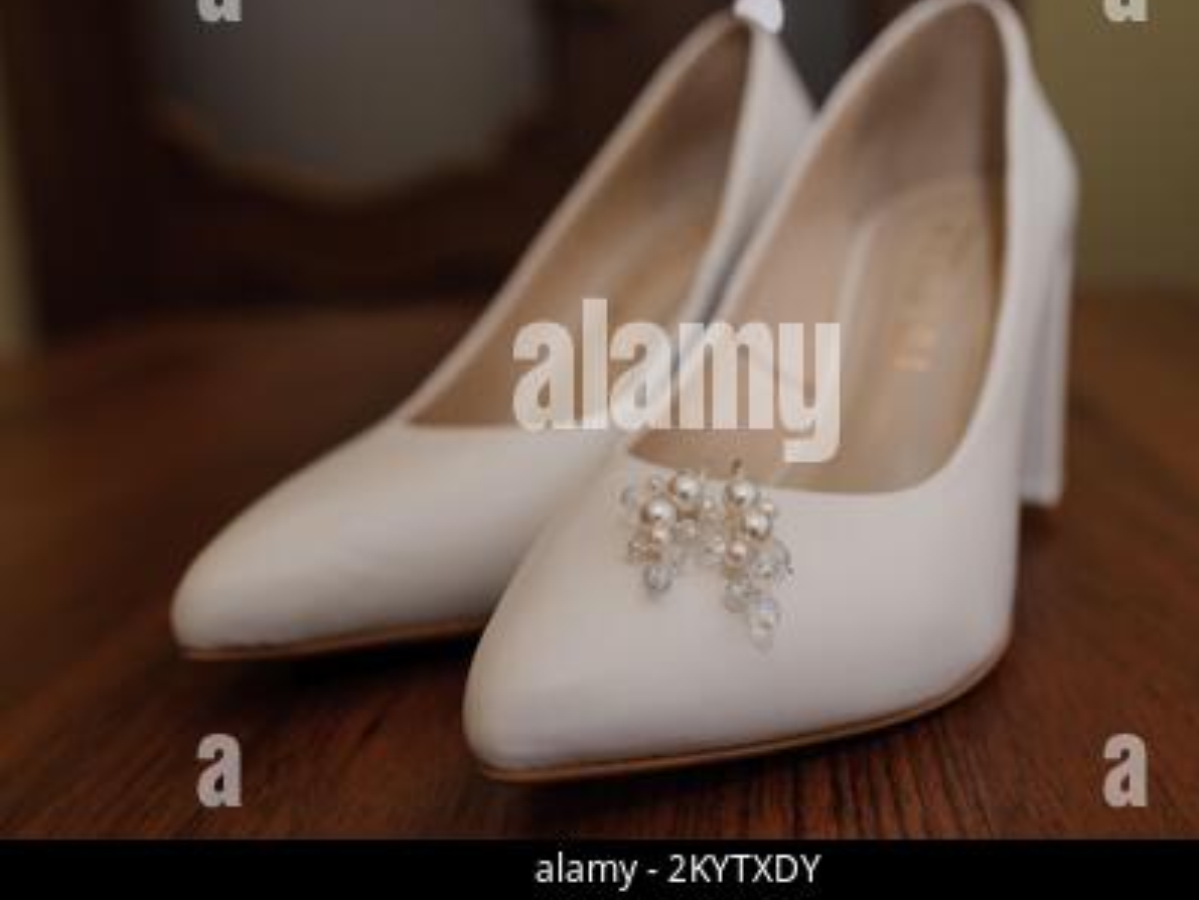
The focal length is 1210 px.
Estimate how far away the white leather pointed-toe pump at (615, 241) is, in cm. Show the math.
Edges: (785, 47), (204, 661)
Physical size ≈ 22.8 cm
Size in the image = √((785 − 204)² + (661 − 47)²) = 845 px
Depth = focal length × physical size / size in the image = 1210 × 22.8 / 845 = 32.6 cm
